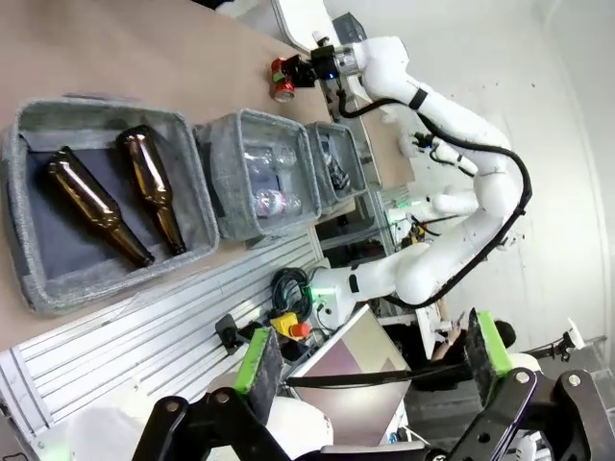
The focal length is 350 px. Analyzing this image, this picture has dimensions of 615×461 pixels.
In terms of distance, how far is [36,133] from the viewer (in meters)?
0.324

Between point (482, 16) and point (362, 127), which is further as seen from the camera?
point (482, 16)

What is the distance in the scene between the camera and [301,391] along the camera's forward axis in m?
0.855

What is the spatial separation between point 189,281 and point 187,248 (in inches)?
8.45

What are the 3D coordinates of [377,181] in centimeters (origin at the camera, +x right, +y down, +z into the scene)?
(40.2, -31.6, 197.1)

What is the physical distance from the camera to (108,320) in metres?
0.514

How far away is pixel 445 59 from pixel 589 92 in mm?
1498

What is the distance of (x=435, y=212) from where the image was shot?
2.052m

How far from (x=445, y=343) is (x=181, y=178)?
8.266 ft

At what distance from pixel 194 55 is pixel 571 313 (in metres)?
3.994

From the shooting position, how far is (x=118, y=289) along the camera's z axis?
0.337 m

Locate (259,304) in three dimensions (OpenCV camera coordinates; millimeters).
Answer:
(-124, 180, 886)

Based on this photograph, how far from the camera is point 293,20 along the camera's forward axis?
116.8cm

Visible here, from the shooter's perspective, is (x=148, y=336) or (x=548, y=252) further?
(x=548, y=252)

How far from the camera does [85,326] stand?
47.2 cm

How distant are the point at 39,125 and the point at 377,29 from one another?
3.474m

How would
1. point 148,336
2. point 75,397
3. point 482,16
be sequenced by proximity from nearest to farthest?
point 75,397
point 148,336
point 482,16

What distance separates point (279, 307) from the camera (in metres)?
0.931

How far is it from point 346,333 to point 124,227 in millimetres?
873

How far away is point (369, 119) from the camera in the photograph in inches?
79.26

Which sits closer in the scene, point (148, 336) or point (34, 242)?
point (34, 242)

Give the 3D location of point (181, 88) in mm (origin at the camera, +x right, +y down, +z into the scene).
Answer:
(-236, -275, 583)

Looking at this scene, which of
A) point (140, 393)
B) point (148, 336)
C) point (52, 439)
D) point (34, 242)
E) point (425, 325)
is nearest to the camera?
point (34, 242)
